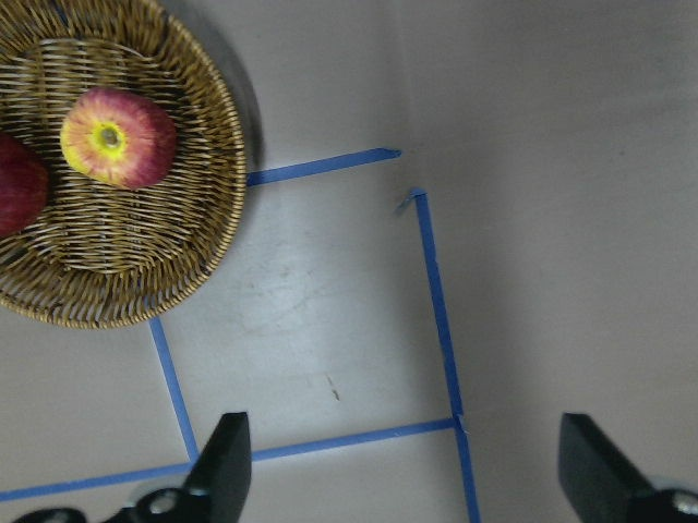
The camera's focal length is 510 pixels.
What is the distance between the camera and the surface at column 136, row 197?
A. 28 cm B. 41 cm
B
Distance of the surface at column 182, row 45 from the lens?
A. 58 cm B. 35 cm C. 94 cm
B
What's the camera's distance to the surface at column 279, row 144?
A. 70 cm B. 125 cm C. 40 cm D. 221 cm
C
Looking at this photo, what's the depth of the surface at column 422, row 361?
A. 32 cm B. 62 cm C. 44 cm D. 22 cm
C
